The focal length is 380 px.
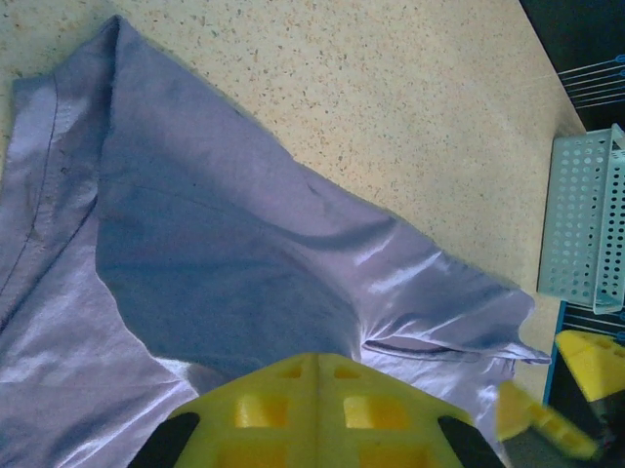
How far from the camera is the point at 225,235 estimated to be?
0.239 meters

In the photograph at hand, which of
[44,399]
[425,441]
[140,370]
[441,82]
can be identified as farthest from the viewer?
[441,82]

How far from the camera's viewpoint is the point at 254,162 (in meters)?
0.252

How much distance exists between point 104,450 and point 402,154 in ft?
1.077

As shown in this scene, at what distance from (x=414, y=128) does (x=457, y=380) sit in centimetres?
31.2

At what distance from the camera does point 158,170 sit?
21.1 centimetres

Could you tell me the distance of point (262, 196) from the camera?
0.258 metres

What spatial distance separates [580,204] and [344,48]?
484 millimetres

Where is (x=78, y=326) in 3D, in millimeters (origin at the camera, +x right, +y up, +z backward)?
(-124, -49, -199)

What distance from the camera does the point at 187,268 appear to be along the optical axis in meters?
0.224

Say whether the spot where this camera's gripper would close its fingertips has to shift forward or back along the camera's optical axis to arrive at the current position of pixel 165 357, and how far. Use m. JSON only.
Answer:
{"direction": "forward", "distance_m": 0.104}

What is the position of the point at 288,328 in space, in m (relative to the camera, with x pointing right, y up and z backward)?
(-0.016, -0.063, -0.255)

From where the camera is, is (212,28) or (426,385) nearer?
(212,28)

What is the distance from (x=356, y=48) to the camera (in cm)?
32.1

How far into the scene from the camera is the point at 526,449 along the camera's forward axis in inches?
9.62

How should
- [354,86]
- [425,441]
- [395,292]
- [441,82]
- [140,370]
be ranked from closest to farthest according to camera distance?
[425,441] → [140,370] → [354,86] → [395,292] → [441,82]

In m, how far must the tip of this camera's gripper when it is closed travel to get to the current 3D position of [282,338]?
0.159

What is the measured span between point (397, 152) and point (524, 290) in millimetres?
381

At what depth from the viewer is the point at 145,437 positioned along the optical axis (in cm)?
22.6

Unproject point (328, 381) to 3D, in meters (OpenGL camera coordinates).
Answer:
(0.003, -0.029, -0.074)

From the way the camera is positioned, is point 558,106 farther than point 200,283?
Yes

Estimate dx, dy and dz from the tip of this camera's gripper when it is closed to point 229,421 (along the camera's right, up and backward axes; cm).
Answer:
(-1.5, 0.3, 3.0)

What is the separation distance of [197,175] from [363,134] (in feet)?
0.539

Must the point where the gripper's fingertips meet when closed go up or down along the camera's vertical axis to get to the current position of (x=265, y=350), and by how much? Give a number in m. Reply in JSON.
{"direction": "down", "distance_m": 0.038}

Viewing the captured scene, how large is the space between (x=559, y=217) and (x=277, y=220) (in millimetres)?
535

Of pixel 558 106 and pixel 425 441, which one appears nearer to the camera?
pixel 425 441

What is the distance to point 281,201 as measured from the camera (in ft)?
0.881
